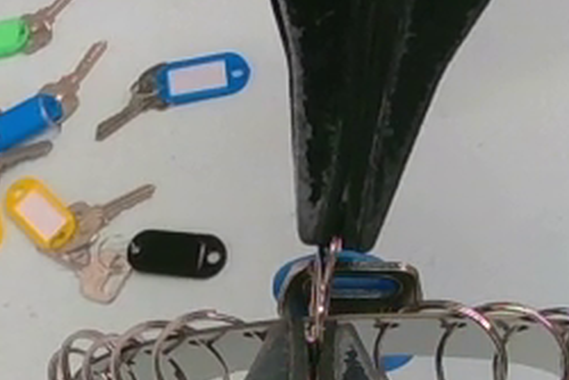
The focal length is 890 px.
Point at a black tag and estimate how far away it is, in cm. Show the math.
Location: (158, 253)
Endpoints: (128, 249), (225, 259)
Size in the image = √((225 - 128)² + (259 - 249)²) = 98 px
Physical size ≈ 4.7 cm
Depth = focal length · physical size / size in the image = 890 · 4.7 / 98 = 42.7 cm
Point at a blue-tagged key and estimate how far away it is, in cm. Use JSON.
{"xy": [183, 83], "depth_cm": 45.0}
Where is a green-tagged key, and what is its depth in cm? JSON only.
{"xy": [10, 37], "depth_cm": 48.5}
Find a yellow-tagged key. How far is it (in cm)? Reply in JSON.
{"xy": [35, 208], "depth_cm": 44.1}
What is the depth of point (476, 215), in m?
0.397
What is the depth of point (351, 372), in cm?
11.8
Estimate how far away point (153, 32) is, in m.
0.472
